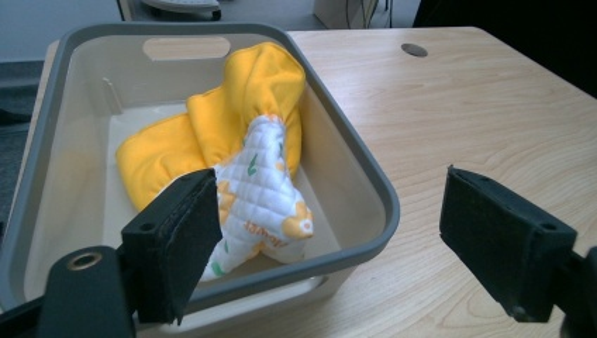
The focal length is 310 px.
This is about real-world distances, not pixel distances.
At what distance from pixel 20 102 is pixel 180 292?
4.787 feet

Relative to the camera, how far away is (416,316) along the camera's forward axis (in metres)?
0.227

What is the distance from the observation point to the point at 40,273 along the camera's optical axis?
0.482 feet

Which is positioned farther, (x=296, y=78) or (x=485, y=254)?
(x=296, y=78)

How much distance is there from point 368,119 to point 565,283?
333mm

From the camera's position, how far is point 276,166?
0.188 meters

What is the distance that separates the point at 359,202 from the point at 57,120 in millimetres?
207

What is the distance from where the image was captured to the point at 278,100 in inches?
8.92

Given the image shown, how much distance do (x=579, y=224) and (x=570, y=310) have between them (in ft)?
1.138

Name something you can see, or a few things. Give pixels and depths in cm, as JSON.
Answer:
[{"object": "cloth", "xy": [242, 106], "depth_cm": 22.4}]

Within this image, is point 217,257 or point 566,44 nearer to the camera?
point 217,257

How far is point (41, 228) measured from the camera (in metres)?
0.156

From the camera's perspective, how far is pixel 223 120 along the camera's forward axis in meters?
0.251

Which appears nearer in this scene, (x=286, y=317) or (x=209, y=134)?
(x=286, y=317)

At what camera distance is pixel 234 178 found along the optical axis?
21.3cm

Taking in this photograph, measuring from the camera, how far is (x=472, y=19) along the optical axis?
0.909m

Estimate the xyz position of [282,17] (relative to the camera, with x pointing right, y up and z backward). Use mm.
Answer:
(-86, 792, -1591)

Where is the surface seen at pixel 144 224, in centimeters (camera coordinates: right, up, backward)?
(-3.3, -1.2, -6.6)
